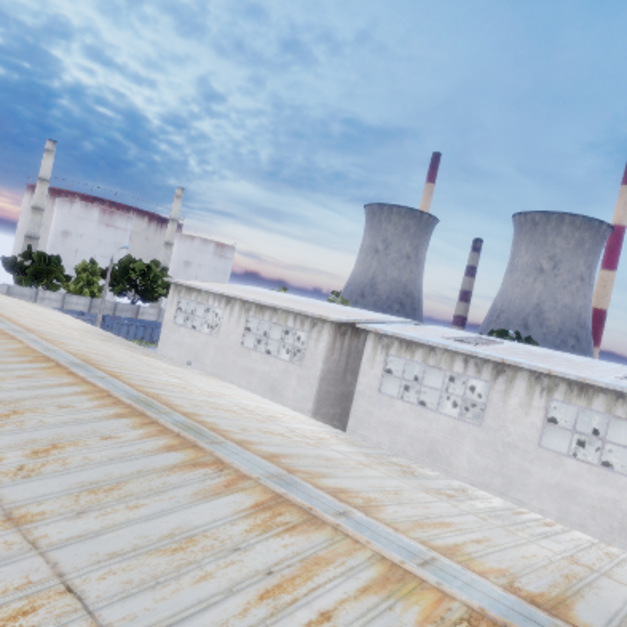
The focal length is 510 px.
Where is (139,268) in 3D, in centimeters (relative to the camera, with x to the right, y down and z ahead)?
(-2252, -560, 6658)

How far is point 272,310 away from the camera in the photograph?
31.8 meters

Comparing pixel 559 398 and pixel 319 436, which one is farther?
pixel 559 398

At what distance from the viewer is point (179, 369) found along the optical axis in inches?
741

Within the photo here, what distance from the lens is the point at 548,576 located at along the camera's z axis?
707cm

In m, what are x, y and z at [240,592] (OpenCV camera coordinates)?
(-0.75, 2.88, 5.22)

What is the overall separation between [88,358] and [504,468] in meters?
16.8

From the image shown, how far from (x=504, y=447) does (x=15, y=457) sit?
19034mm

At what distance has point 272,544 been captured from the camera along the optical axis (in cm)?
616

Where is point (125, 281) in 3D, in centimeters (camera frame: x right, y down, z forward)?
(-2601, -421, 7104)

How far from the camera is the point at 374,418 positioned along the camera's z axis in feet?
84.8

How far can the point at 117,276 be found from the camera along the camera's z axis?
68.0 m

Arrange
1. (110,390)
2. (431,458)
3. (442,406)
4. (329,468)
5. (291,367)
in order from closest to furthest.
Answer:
1. (329,468)
2. (110,390)
3. (431,458)
4. (291,367)
5. (442,406)

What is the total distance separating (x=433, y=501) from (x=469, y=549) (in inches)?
93.3

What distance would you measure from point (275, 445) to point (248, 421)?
1.98 meters

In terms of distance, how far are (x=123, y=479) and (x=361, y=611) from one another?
12.8 feet

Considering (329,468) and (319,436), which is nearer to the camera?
(329,468)

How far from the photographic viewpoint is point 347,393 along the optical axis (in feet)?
101

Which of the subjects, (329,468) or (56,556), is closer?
(56,556)

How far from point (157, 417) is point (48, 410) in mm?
1946

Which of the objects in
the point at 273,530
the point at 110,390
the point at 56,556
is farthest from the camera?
the point at 110,390

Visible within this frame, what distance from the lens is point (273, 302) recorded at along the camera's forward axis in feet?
105

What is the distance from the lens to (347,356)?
30.2 metres
